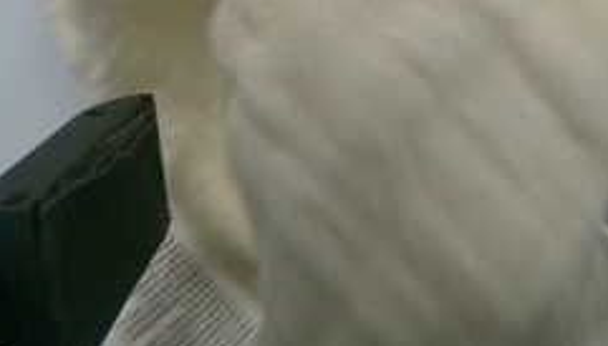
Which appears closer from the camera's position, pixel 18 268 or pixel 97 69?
pixel 18 268

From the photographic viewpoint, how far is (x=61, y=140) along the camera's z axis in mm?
88

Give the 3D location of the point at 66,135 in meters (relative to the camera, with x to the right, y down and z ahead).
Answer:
(-0.037, -0.006, 0.090)

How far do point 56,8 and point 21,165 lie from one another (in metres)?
0.10

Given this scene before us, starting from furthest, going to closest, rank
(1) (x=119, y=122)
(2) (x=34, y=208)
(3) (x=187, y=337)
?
1. (3) (x=187, y=337)
2. (1) (x=119, y=122)
3. (2) (x=34, y=208)

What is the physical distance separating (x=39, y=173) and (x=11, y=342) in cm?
2.2

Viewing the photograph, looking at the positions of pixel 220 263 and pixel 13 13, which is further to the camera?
pixel 13 13

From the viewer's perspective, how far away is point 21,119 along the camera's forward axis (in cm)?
15.6

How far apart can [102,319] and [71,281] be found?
11mm

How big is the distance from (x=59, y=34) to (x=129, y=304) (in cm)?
8.0

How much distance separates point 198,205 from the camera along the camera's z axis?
14.0 cm

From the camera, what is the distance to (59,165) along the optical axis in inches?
3.15

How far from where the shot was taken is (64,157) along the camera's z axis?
82 millimetres

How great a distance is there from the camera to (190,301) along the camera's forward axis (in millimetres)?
136

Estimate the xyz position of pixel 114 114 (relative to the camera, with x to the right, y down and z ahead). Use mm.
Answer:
(-32, -10, 97)

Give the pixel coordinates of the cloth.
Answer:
(420, 140)

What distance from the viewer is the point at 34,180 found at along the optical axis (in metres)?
0.08

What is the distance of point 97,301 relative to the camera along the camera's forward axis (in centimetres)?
8.5
